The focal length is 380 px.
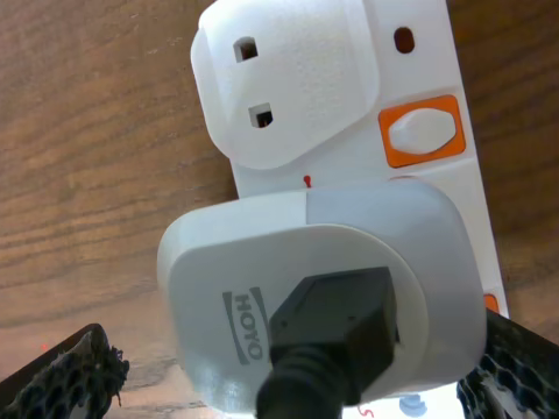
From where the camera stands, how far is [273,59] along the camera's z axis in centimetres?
9.8

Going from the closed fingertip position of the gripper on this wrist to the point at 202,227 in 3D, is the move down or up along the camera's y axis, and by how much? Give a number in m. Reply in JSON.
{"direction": "up", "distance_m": 0.030}

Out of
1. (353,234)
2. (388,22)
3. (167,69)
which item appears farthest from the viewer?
(167,69)

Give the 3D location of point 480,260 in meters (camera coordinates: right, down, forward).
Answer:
(0.054, 0.014, 0.103)

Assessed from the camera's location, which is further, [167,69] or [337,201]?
[167,69]

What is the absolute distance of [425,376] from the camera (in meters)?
0.07

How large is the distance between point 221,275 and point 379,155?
0.05 meters

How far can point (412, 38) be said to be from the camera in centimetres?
9.5

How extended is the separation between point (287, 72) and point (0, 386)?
9.0cm

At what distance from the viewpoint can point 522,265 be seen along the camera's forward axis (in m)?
0.12

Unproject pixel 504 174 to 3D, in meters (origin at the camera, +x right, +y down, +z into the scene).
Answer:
(0.067, -0.011, 0.115)

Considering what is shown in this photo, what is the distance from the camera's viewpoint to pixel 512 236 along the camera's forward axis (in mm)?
117

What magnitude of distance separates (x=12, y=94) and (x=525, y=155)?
192mm

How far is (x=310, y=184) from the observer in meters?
0.10

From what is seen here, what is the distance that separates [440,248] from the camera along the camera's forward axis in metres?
0.07

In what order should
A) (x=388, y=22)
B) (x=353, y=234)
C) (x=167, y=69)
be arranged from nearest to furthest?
(x=353, y=234) < (x=388, y=22) < (x=167, y=69)

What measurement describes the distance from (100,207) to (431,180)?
123mm

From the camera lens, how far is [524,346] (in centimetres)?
7.0

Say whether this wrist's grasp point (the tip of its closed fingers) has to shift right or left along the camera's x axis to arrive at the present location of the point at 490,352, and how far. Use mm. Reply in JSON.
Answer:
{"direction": "right", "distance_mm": 45}

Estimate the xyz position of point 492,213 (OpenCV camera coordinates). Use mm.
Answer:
(65, 1, 117)

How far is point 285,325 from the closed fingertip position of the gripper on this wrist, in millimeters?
48

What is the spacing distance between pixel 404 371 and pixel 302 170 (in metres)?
0.05

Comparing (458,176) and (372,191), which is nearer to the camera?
(372,191)

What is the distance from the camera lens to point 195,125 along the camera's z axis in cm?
13.6

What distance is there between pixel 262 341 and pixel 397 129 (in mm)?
61

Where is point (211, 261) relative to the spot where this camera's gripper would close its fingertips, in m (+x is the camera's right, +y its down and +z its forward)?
(-0.010, -0.024, -0.017)
